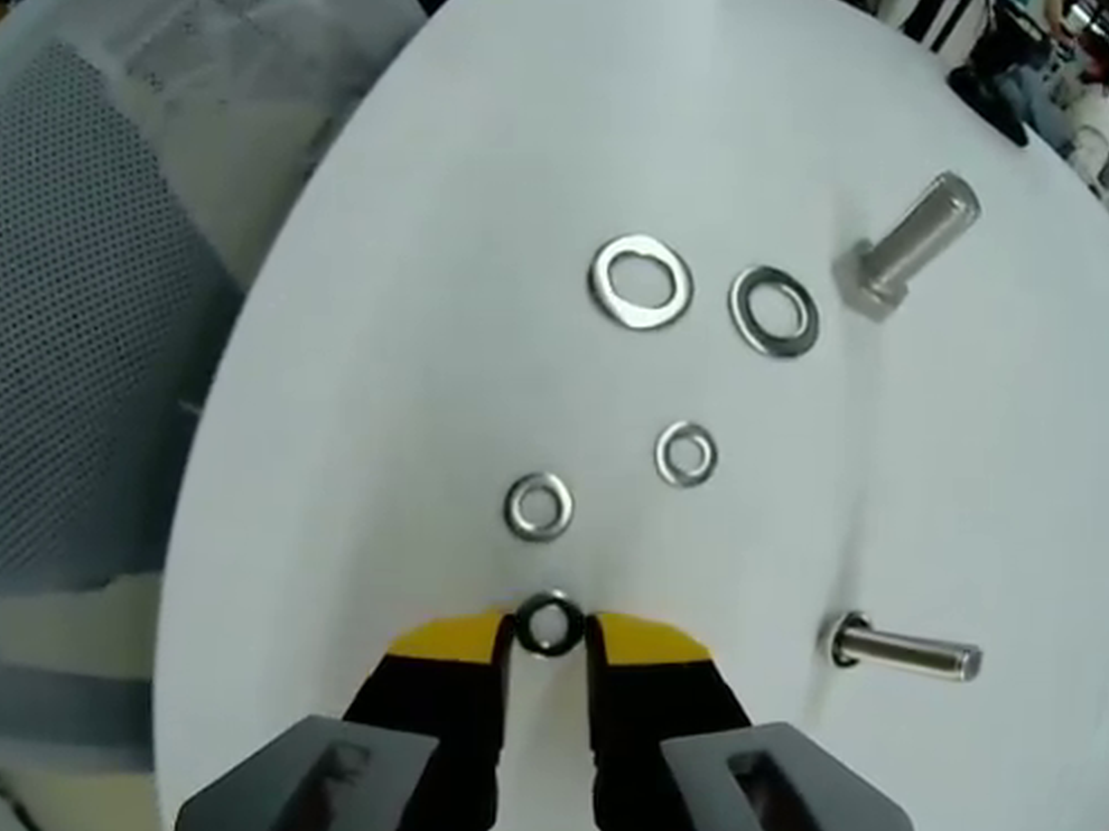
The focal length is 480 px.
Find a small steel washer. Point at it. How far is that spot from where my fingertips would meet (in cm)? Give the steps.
Where the fingertips would meet: at (543, 626), depth ≈ 12.5 cm
Small steel washer: at (541, 482), depth ≈ 13.3 cm
Forward = object depth − fingertip depth = 13.3 − 12.5 = 0.8 cm
Right of the fingertips ≈ -0.1 cm
Down from the fingertips ≈ -4.1 cm
Total distance = √(forward² + right² + down²) = √(0.8² + (-0.1)² + (-4.1)²) = 4.2 cm
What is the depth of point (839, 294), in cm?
15.0
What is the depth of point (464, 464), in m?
0.135
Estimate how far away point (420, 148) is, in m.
0.172
